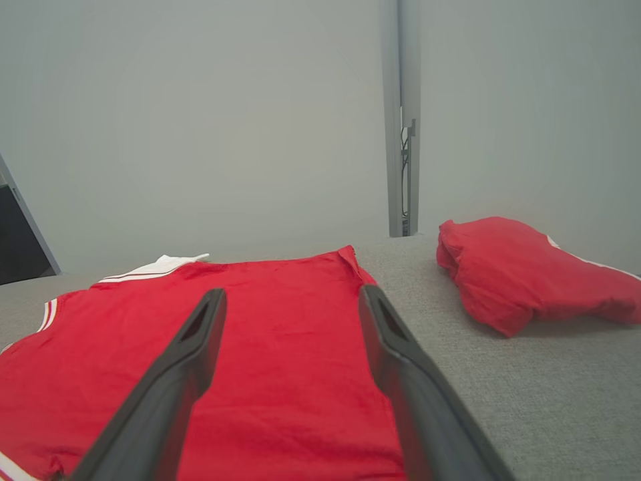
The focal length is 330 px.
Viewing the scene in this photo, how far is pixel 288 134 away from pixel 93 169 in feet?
1.615

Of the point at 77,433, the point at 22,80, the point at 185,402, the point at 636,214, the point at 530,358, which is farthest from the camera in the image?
the point at 636,214

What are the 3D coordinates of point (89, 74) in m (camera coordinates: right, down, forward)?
(-0.503, -0.364, 0.693)

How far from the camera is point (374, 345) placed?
0.089 metres

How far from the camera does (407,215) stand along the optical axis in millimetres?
822

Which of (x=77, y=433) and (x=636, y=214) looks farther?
(x=636, y=214)

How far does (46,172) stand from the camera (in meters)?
0.782

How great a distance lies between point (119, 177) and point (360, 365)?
0.785m

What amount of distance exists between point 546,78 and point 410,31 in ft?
0.920

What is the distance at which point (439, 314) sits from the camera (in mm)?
324

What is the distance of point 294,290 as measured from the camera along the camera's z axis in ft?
1.248

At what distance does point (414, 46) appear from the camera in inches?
26.84

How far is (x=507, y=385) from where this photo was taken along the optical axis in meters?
0.245

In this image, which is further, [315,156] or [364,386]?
[315,156]

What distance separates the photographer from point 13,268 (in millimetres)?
1379

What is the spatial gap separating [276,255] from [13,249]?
5.441ft

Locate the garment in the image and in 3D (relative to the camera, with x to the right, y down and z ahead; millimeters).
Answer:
(235, 347), at (-80, 100, 298)

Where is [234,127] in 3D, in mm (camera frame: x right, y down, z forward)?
(-194, -250, 739)
